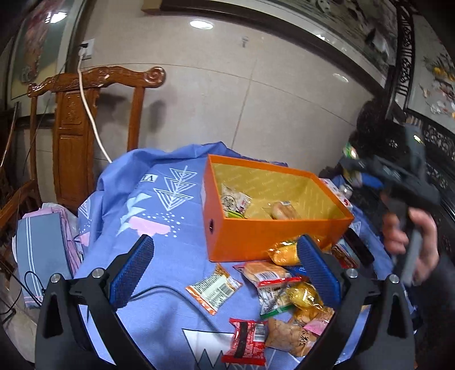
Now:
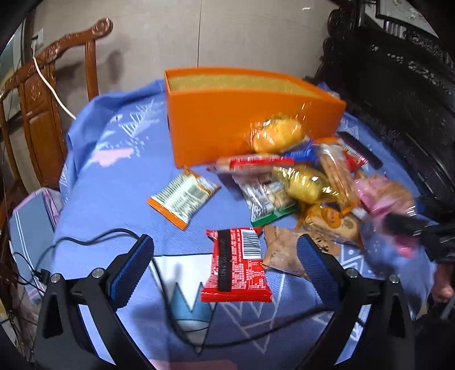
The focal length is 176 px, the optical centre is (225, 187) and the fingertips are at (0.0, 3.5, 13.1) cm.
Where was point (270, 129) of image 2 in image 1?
[288, 249]
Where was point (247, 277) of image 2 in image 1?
[253, 351]
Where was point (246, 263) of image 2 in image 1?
[254, 343]
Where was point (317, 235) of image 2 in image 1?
[303, 329]
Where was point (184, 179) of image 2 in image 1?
[217, 277]
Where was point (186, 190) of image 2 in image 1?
[218, 287]
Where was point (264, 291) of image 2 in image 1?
[262, 359]
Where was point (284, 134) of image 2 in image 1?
[297, 254]
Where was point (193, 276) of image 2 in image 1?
[217, 346]
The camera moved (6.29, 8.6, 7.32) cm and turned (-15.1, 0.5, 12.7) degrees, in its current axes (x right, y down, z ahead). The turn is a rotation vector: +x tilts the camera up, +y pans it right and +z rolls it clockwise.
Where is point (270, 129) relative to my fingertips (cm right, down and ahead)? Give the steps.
Same point in image 1: (288, 249)
Lens distortion: too large to triangulate
Depth by eye ≈ 22.9 cm
Right of the camera ≈ 6.3 cm
Down from the camera ≈ -8.1 cm
Offset = (right, down, depth) - fingertips = (6.3, -8.1, 22.9) - (0.0, 3.5, 13.1) = (6.3, -11.6, 9.8) cm
Between the fingers? no
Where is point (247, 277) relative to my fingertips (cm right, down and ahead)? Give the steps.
Same point in image 1: (253, 351)
Lens distortion: too large to triangulate
Depth by eye ≈ 14.1 cm
Right of the camera ≈ 2.0 cm
Down from the camera ≈ 7.9 cm
Offset = (right, down, depth) - fingertips = (2.0, 7.9, 14.1) - (0.0, 3.5, 13.1) = (2.0, 4.4, 1.0) cm
Between the fingers? no
